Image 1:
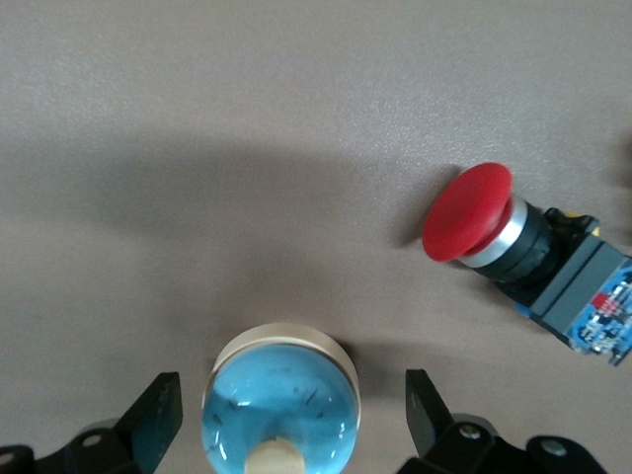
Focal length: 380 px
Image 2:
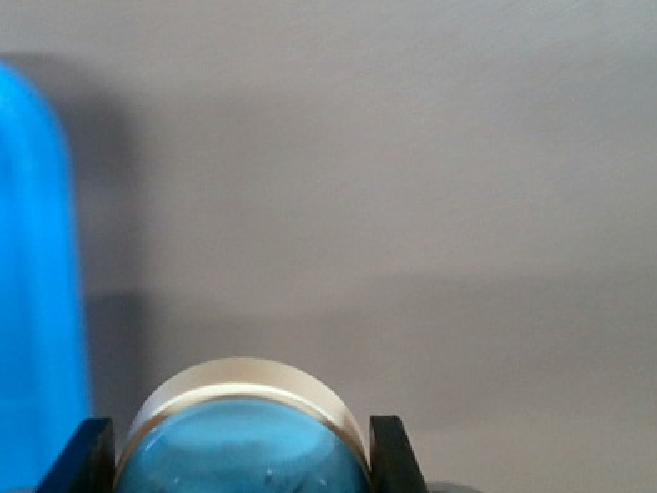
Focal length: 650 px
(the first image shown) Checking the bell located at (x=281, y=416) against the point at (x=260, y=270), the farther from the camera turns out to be the point at (x=260, y=270).
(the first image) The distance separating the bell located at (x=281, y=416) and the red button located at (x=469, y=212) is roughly 9.0 centimeters.
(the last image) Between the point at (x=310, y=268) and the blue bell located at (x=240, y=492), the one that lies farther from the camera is the point at (x=310, y=268).
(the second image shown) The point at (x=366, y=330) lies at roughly 25.4 centimeters from the camera.
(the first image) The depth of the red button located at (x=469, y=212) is 11.9 centimeters.
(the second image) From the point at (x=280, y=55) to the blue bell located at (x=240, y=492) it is 14.8 centimeters.
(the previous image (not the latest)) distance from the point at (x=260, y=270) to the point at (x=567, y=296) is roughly 10.9 centimeters
